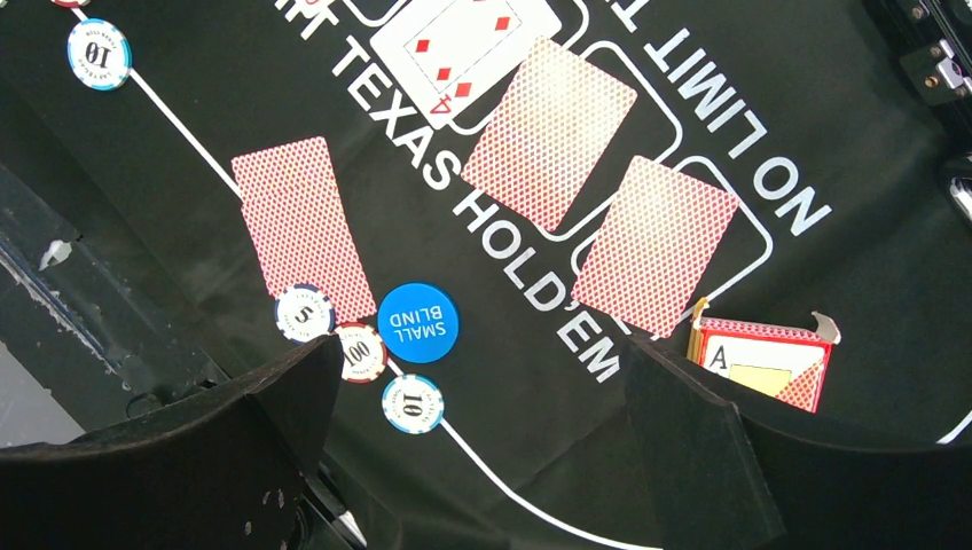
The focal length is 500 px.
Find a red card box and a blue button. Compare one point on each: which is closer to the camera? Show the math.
Red card box: pixel (762, 367), depth: about 26.5 cm
Blue button: pixel (417, 323), depth: about 30.2 cm
Compare the depths: 26.5 < 30.2
Answer: red card box
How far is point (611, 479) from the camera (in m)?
0.311
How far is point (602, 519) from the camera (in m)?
0.317
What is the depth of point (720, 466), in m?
0.084
